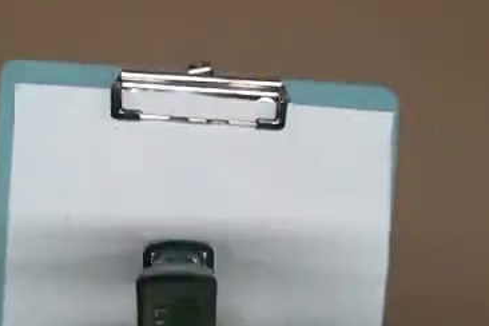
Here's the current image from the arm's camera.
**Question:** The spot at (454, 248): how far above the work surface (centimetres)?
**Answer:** It's 0.0 centimetres up.

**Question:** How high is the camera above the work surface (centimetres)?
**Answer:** It's 28.9 centimetres up.

